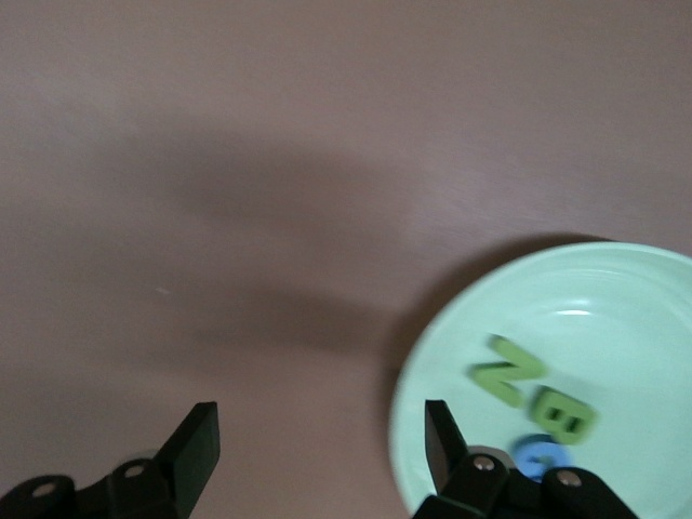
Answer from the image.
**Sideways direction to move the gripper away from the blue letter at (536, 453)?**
Left

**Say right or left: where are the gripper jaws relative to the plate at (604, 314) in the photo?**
Left

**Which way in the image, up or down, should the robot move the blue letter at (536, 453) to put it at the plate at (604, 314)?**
Up

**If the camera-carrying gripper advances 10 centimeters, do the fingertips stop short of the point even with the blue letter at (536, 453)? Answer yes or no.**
No

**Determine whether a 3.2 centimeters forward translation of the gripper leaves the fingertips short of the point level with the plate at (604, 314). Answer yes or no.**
Yes

